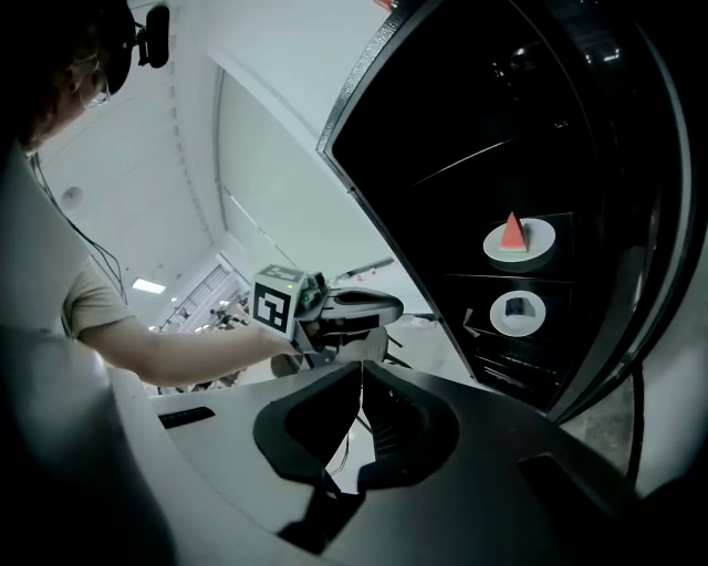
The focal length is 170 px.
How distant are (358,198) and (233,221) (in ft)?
10.084

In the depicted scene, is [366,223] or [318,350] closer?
[318,350]

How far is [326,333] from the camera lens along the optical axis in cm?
19.4

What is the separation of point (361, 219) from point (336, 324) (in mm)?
949

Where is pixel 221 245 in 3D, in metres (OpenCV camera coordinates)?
(-3.465, -0.931, 3.463)

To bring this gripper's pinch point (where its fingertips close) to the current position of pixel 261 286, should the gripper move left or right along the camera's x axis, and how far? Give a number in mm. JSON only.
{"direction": "left", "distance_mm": 103}

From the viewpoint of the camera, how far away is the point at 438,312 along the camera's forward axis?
414 millimetres

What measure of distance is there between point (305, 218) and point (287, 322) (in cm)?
132.4

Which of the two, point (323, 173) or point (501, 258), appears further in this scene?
point (323, 173)

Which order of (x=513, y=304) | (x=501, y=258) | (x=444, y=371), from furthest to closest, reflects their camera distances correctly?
(x=444, y=371), (x=513, y=304), (x=501, y=258)

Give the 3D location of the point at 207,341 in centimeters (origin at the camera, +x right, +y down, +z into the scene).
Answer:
(-22.9, 8.8, 19.3)

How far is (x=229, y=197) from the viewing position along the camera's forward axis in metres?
1.816

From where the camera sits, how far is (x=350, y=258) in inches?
54.87

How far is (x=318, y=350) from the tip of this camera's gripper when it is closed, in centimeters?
9.8

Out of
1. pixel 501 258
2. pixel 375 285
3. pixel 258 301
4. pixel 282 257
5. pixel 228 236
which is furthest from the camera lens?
pixel 228 236

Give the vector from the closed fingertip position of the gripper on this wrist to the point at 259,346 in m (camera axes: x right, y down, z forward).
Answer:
(-0.136, 0.038, 0.103)

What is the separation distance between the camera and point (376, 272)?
1.385 metres

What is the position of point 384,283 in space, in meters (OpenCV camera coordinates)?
(0.181, 0.005, 1.222)

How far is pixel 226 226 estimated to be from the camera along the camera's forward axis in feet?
9.192

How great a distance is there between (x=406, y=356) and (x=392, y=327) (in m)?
0.335

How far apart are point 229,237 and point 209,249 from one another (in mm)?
863

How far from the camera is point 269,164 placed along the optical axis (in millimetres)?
1037

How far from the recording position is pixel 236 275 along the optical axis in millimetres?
4394

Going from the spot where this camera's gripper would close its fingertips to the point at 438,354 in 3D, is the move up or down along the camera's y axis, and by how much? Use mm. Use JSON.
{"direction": "down", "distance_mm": 371}

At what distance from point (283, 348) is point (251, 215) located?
7.265 ft

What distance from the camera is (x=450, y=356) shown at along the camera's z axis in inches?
32.62

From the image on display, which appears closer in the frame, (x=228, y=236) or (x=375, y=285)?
(x=375, y=285)
